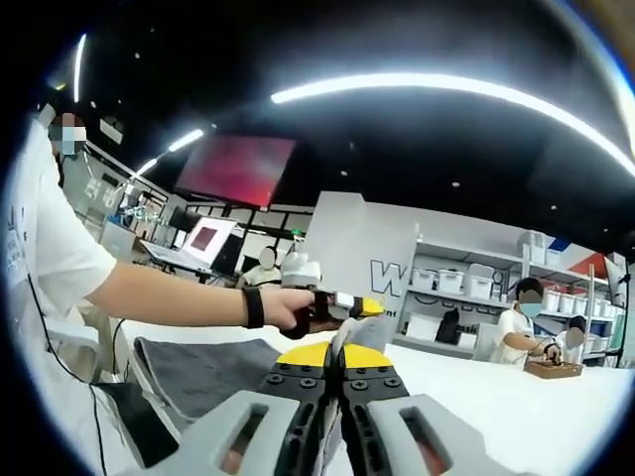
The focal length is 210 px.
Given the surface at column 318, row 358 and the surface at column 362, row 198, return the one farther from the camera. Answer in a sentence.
That would be the surface at column 362, row 198.

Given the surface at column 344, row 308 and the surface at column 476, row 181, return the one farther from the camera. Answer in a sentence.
That would be the surface at column 476, row 181.

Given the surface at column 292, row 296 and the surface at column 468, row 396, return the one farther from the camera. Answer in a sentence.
That would be the surface at column 468, row 396.

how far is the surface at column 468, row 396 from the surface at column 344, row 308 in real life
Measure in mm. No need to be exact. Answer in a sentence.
They're about 523 mm apart.

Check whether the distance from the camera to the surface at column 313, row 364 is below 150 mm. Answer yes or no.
Yes

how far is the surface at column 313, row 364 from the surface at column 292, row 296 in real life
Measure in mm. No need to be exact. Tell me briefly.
Close to 267 mm.

